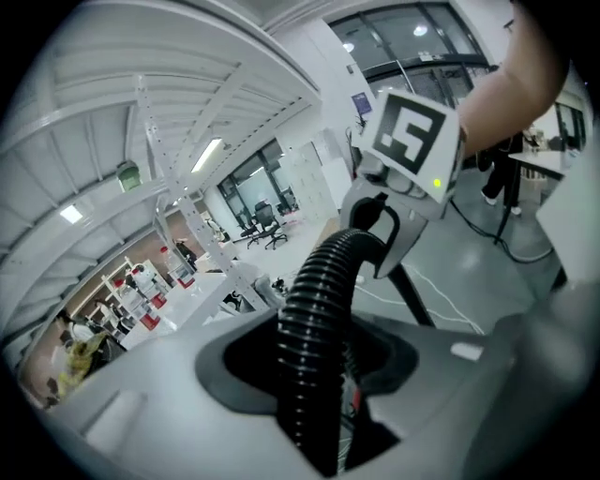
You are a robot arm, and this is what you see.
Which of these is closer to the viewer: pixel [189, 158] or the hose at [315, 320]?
It's the hose at [315, 320].

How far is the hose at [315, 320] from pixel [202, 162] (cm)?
Roughly 356.2 centimeters in a straight line.

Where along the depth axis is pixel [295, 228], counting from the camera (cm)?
Maybe 392.4 centimeters.

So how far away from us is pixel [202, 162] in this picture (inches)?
Pixel [202, 162] sits about 92.9 inches away.

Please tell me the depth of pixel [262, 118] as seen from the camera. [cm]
260.8 centimeters or so.

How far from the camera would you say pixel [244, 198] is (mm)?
It's about 4854 millimeters away.

